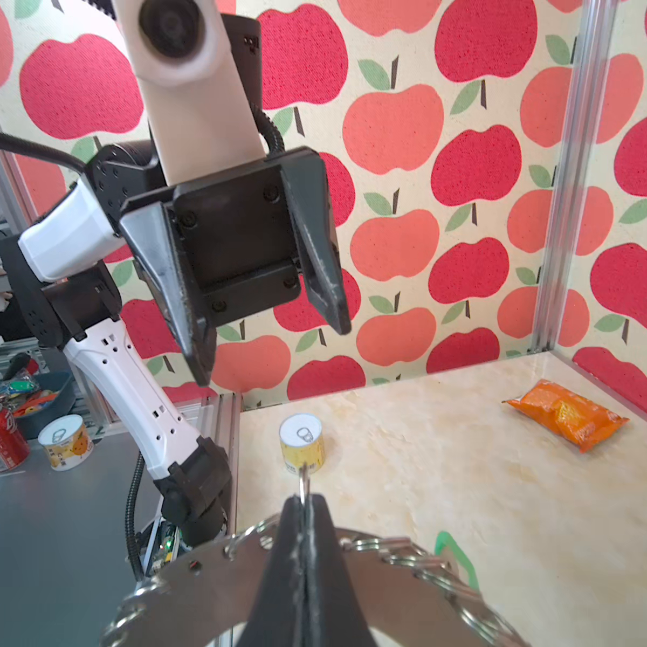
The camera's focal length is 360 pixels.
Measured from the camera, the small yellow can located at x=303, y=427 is 24.3 inches away.
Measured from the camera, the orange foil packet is 23.1 inches away.
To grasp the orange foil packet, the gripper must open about 3.0 inches.
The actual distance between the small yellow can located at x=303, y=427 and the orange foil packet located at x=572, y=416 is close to 17.2 inches.
